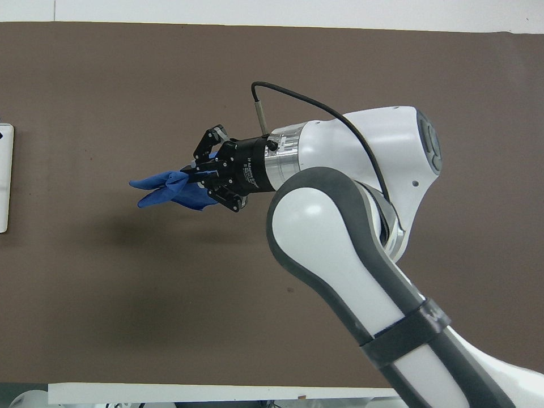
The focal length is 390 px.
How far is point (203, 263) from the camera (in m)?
0.841
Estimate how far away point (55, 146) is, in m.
0.854
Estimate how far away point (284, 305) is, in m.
0.839
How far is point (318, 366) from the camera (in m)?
0.819
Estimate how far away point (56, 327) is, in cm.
81.8
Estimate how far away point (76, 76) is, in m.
0.875
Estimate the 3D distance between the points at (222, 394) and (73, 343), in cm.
33.2
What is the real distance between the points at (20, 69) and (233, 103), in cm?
48.8
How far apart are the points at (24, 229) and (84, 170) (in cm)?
18.2
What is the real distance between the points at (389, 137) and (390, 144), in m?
0.007
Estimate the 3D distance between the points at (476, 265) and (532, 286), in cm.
12.9
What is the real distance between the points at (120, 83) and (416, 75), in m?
0.670
